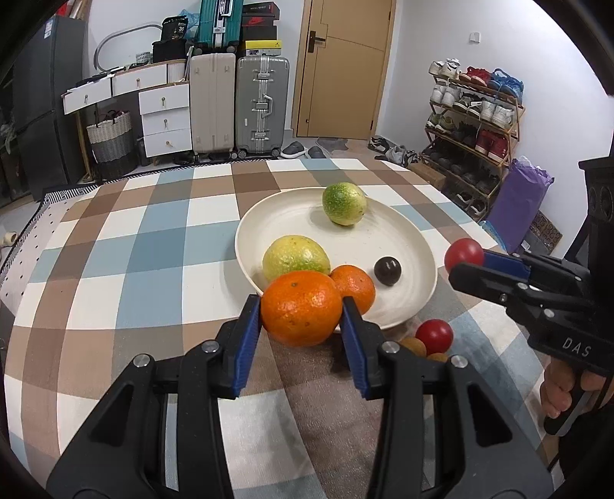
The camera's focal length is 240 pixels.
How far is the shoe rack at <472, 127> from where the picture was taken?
By my estimate, the shoe rack at <472, 127> is 111.5 cm from the camera.

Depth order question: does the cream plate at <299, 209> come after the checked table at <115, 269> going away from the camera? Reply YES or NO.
YES.

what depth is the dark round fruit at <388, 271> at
The dark round fruit at <388, 271> lies at roughly 20.1 cm from the camera.

